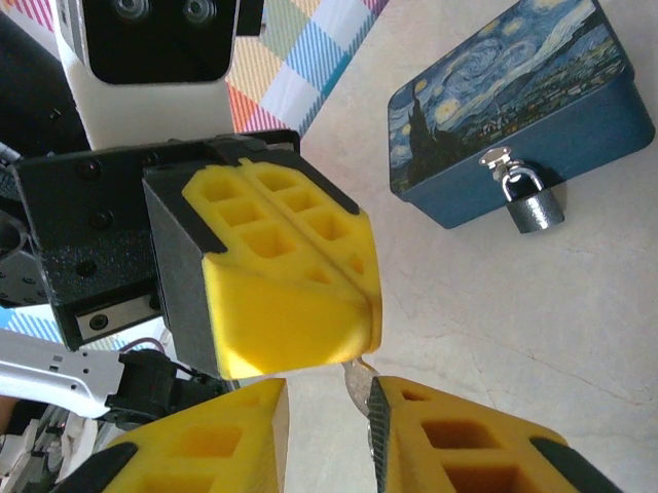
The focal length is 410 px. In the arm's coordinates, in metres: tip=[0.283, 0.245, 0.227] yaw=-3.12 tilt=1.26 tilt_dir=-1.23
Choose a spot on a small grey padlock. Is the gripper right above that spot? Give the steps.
Small grey padlock: pixel (536, 211)
Spot straight below the gripper: (617, 492)
Gap right in the picture ≈ 0.024 m (measured parallel to the ground, though from here the point appears left of the landing spot)
Gap up in the picture ≈ 0.172 m
Picture right, in the arm's axes = (cos(yaw), sin(yaw)) = (cos(-3.12), sin(-3.12)) = (-1.000, -0.022)
Picture up, in the arm's axes = (-sin(yaw), cos(yaw)) = (0.022, -1.000)
Move = gap right × picture right + gap up × picture up = 0.024 × (-1.000, -0.022) + 0.172 × (0.022, -1.000) = (-0.020, -0.173) m
Goal = tip + move = (0.283, 0.245) + (-0.020, -0.173) = (0.263, 0.072) m
Distance to move = √((-0.020)² + (-0.173)²) = 0.174 m
Lined up (within 0.02 m)? 0.174 ≥ 0.02, so no
